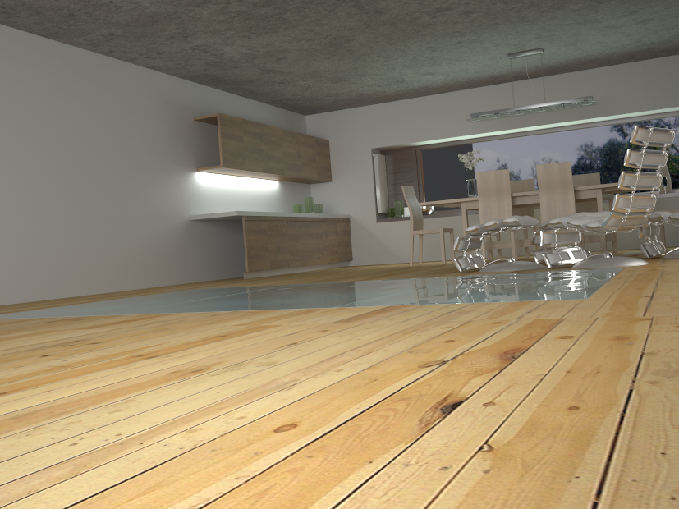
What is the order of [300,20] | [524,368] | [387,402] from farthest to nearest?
[300,20] → [524,368] → [387,402]

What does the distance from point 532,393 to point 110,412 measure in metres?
0.74

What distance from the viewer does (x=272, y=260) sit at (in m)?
9.07

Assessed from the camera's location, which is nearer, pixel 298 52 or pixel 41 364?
pixel 41 364

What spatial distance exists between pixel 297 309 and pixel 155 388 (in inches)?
73.3

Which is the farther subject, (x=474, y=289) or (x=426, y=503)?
(x=474, y=289)

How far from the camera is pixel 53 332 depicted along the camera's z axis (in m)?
3.05

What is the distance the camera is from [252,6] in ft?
20.7

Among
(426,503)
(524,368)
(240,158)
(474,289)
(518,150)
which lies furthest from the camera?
(518,150)

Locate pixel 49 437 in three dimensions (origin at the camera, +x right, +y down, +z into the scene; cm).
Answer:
(-46, 29, 115)

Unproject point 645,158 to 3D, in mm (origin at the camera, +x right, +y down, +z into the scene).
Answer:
(2154, -674, 5161)

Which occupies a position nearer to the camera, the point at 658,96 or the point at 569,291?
the point at 569,291

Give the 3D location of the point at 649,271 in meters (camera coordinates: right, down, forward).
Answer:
(1.88, 0.10, 4.46)

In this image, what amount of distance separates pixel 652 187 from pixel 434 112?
18.7 feet

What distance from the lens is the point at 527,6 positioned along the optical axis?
694 cm

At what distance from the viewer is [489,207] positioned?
8.13 metres

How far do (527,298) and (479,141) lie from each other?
318 inches

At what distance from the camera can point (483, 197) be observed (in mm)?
8125

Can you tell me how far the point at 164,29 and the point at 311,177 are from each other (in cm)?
433

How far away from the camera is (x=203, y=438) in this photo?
107cm

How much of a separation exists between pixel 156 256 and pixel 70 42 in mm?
2410

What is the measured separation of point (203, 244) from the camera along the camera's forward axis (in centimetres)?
884

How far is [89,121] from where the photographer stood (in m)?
7.19
